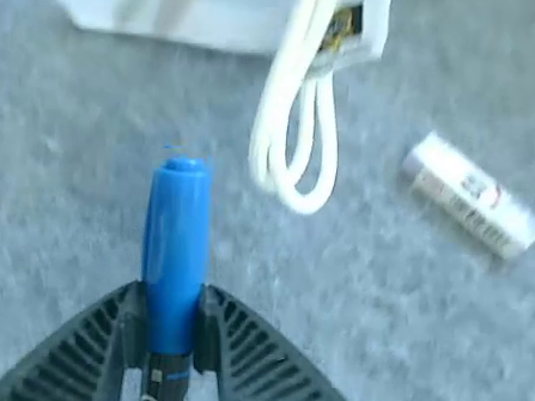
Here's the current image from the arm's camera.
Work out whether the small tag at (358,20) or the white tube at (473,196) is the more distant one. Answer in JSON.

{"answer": "white tube"}

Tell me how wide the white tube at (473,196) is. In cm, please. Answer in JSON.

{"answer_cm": 2.3}

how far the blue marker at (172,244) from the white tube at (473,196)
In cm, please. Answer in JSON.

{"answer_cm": 16.1}

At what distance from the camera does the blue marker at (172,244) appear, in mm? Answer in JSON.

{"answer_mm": 120}

